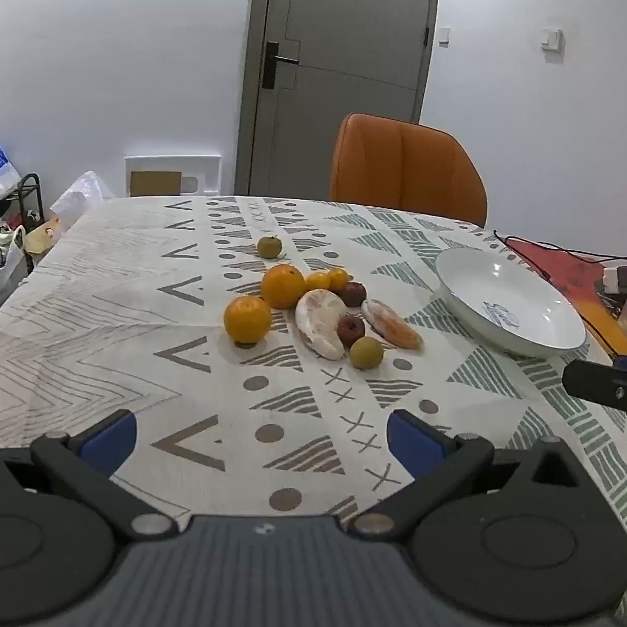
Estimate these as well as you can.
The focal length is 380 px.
> From the camera's view, which side of the small brownish fruit at [365, 353] should you push, left or right, to slide it away from the small orange fruit at [246, 316]? Answer in JSON.
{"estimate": "left"}
> For someone looking through this camera's viewfinder, is the white plate at [496, 296] on their left or right? Answer in JSON.
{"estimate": "right"}
> To avoid crossing, the arm entering from the image's left edge should take which object, the small brownish fruit at [365, 353] or the small orange fruit at [246, 316]? Answer in JSON.
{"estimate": "the small orange fruit"}
> After a horizontal flip (left swapped with right), which half of the image would the part of the white plate at [496, 296] be in, left or right? Answer in JSON.
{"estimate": "left"}
